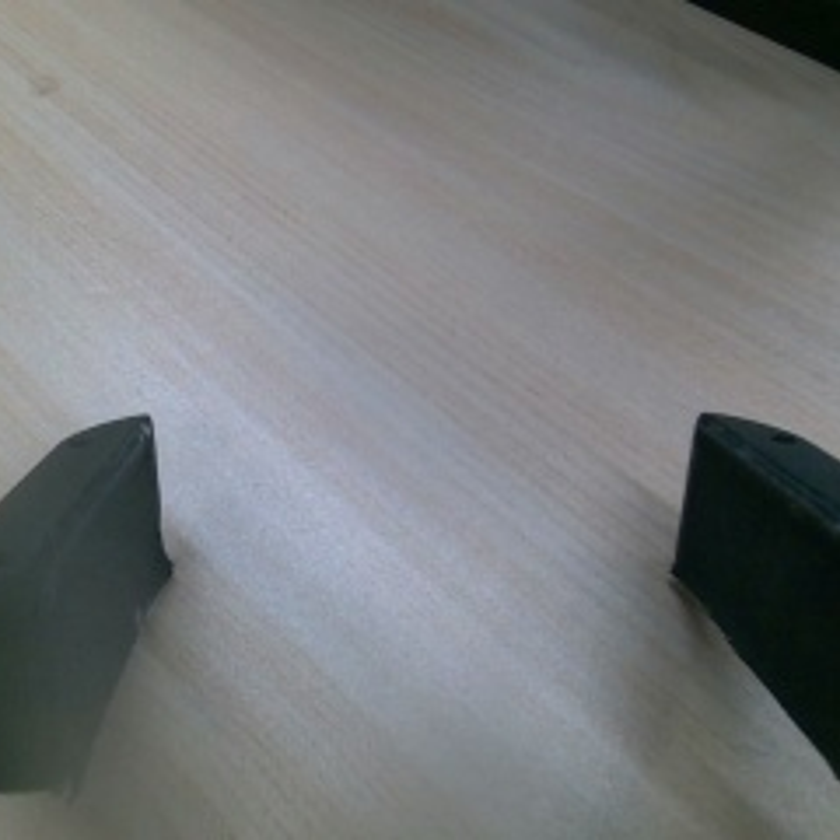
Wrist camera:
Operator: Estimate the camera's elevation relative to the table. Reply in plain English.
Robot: It's 101 mm up.
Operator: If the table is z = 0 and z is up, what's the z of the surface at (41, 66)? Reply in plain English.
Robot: Its height is 0 mm.
